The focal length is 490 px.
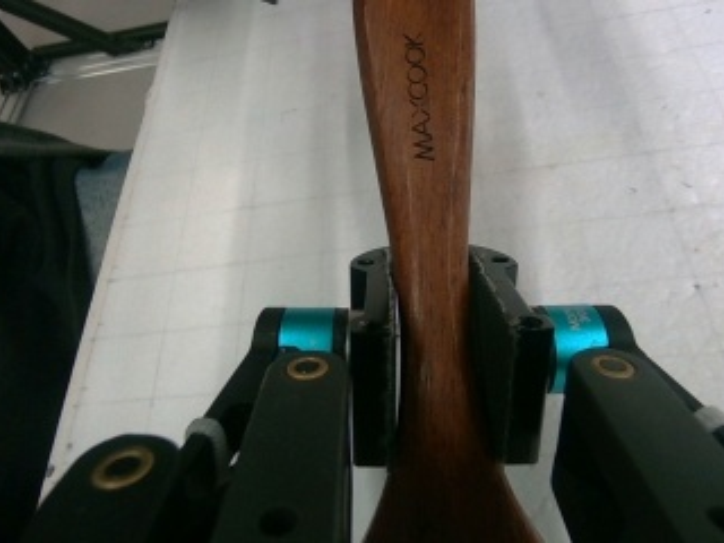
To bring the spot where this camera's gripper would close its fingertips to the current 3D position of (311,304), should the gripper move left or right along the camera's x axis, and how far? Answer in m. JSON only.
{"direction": "left", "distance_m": 0.027}

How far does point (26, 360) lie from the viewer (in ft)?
0.712

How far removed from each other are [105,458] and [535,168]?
12.9 cm

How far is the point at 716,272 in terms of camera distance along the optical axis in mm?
118

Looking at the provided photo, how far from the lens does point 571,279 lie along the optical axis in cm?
12.5

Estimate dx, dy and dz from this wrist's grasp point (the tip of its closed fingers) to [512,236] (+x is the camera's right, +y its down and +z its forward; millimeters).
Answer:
(29, -16, 22)

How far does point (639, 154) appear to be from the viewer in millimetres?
138

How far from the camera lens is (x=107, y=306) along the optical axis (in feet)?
0.504

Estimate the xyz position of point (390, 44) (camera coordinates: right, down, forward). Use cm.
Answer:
(0.5, -3.8, 8.2)

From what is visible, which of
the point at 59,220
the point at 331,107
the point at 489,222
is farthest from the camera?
the point at 59,220

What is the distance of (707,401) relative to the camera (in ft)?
0.345

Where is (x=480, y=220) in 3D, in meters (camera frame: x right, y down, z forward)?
(0.034, -0.014, 0.139)

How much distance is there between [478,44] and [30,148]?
26.6 centimetres

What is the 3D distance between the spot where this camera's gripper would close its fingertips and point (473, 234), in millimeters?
36

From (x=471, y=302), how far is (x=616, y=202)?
72 millimetres

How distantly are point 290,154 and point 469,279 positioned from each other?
0.322 ft

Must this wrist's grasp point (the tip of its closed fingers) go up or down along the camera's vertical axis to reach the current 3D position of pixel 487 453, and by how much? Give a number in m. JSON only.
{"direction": "down", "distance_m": 0.021}

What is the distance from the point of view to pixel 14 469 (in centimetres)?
20.0

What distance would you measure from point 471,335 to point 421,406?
0.016 meters

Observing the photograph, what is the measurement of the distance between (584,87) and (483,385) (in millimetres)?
118

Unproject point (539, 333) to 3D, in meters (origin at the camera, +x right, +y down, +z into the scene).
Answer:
(0.025, 0.009, 0.069)

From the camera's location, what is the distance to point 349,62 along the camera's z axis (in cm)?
18.3

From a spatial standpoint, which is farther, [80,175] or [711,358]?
[80,175]

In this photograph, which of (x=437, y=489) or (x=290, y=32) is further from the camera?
(x=290, y=32)

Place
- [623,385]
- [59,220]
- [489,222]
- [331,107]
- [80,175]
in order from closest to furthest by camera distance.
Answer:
[623,385] < [489,222] < [331,107] < [59,220] < [80,175]

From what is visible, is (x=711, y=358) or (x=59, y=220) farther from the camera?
(x=59, y=220)

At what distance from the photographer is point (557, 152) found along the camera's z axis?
5.67 inches
